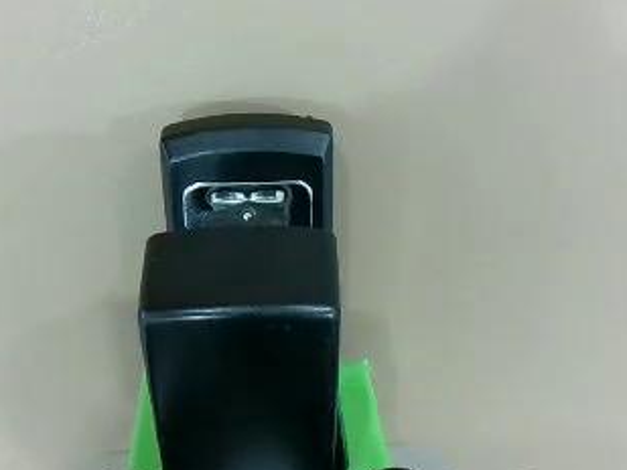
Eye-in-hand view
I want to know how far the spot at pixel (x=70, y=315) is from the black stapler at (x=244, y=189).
5.6 cm
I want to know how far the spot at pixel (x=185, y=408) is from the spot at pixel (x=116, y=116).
7.0 cm
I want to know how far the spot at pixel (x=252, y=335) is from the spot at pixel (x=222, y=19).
7.0 cm
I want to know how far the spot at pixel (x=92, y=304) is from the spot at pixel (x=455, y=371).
8.6 cm
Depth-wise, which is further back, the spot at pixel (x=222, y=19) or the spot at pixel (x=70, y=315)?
The spot at pixel (x=70, y=315)
